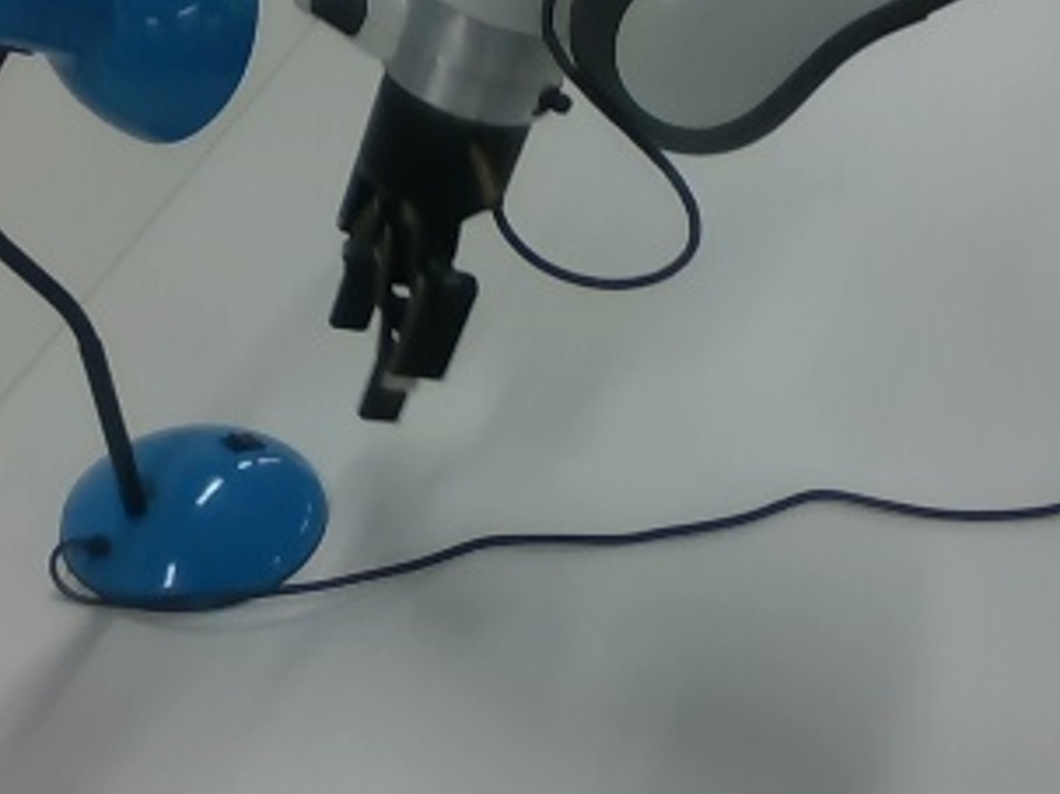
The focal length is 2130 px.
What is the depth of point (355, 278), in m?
1.100
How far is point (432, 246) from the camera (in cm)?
100.6
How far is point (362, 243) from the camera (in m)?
1.076
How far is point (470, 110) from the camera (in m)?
0.957
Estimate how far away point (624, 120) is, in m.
0.868
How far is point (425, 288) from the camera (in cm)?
98.1
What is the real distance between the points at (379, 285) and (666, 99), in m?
0.228
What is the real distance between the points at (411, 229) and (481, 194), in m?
0.039
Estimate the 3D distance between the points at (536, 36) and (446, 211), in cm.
10.0
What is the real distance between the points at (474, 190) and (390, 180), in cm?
3.9
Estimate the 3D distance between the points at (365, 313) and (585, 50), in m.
0.288
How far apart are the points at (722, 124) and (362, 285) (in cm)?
30.3
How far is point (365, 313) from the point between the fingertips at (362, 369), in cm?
3.8
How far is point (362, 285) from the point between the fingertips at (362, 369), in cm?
4.5
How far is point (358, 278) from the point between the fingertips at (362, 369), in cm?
4.8
